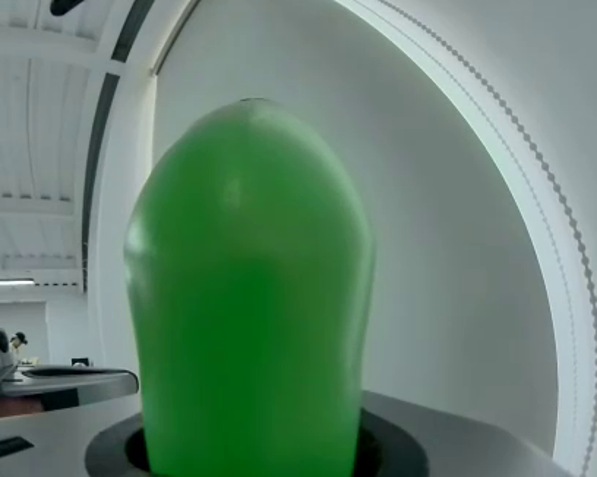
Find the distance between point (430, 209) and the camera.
158 mm
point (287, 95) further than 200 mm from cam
yes
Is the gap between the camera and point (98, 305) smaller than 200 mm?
no
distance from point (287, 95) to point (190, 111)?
323 mm
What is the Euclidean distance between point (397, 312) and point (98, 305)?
642 mm
